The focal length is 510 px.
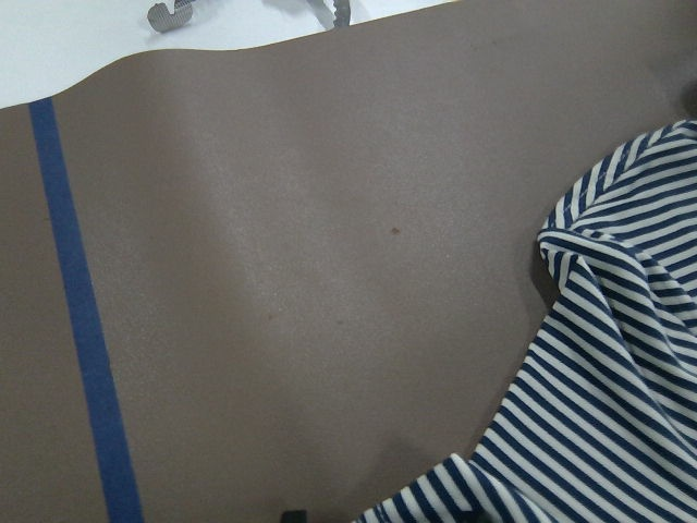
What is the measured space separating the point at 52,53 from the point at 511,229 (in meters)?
0.36

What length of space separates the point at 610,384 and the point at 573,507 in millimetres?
44

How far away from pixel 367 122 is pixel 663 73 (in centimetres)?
15.7

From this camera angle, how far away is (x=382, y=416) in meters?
0.17

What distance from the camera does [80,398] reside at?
0.17 m

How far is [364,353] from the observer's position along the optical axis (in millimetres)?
183

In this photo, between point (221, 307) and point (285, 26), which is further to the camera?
point (285, 26)

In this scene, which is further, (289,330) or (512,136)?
(512,136)

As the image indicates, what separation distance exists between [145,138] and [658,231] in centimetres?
22.2

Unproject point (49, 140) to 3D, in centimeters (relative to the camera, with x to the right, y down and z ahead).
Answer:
(-12.7, -5.3, 21.4)

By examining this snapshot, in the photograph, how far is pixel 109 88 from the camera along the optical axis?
22.7cm

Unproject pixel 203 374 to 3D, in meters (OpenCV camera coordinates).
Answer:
(-0.051, 0.038, 0.176)

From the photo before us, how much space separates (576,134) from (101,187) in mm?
210

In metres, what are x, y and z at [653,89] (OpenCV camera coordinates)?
(0.152, -0.087, 0.251)

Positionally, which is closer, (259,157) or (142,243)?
(142,243)

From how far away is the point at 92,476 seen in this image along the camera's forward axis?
160 millimetres

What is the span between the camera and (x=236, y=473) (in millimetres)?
163

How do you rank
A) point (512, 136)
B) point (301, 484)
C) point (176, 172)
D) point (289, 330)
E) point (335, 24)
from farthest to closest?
point (335, 24) > point (512, 136) > point (176, 172) > point (289, 330) > point (301, 484)

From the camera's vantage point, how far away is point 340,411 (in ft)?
0.57

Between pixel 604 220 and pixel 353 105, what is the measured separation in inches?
4.73

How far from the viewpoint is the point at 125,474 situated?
16.1cm

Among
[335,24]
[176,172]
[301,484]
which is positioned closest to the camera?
[301,484]

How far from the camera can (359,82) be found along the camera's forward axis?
0.784ft
